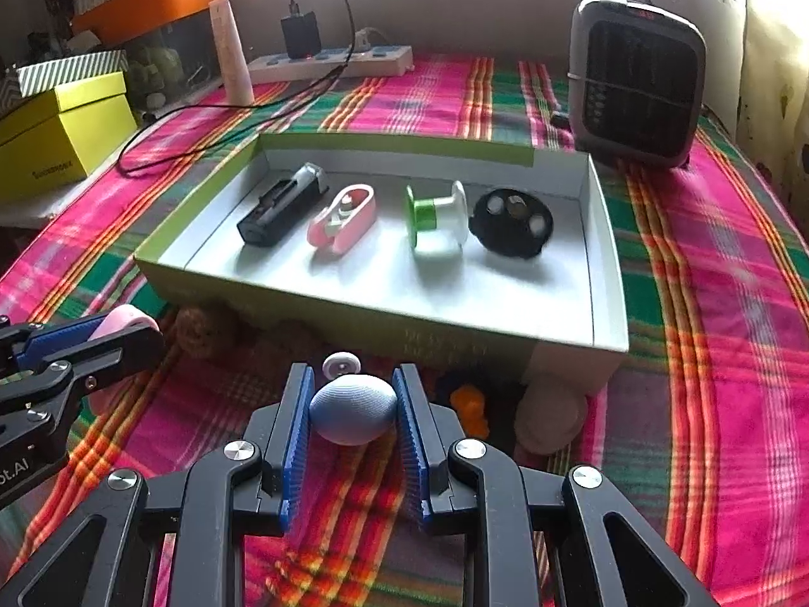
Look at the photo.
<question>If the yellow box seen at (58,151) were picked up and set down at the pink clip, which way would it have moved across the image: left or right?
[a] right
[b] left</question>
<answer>a</answer>
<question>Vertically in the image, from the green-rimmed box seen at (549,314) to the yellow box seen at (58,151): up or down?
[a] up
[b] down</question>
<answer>a</answer>
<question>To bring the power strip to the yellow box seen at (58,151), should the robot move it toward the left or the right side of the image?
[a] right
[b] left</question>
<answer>b</answer>
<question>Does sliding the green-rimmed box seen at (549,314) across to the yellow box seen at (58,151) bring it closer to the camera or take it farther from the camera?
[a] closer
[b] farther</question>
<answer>b</answer>
